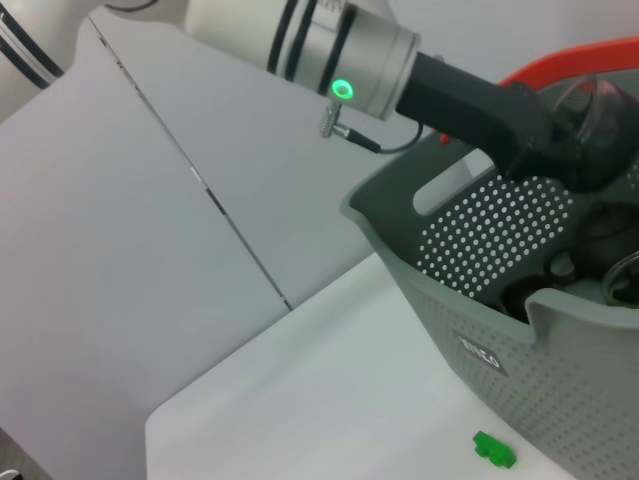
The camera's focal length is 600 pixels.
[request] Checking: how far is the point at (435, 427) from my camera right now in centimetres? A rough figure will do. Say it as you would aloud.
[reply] Fifty-one centimetres.
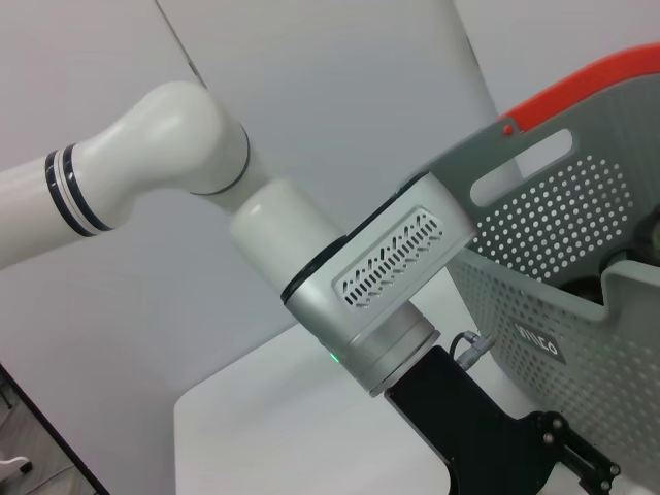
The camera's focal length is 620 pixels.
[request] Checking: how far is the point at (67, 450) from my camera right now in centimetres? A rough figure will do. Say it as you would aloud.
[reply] Eighty-two centimetres.
